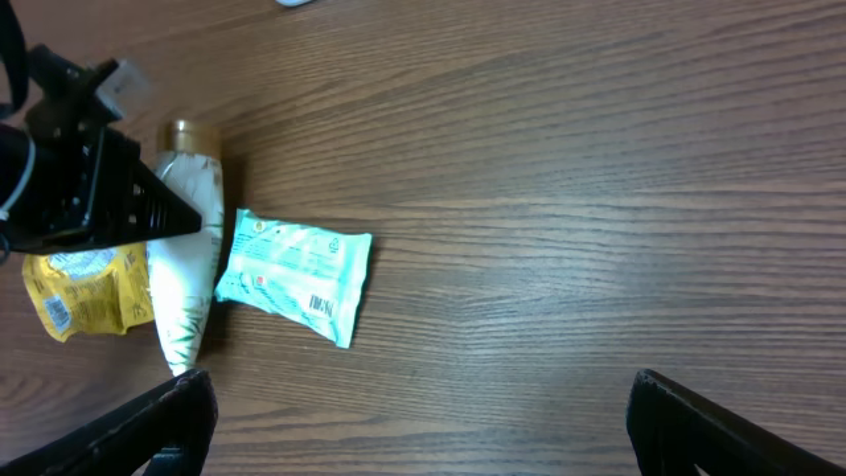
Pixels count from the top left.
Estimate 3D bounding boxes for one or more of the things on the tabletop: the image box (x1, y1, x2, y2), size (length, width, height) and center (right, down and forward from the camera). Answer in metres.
1. light blue packet: [215, 209, 373, 349]; [0.115, 0.082, 0.034]; [-0.101, 0.030, 0.343] m

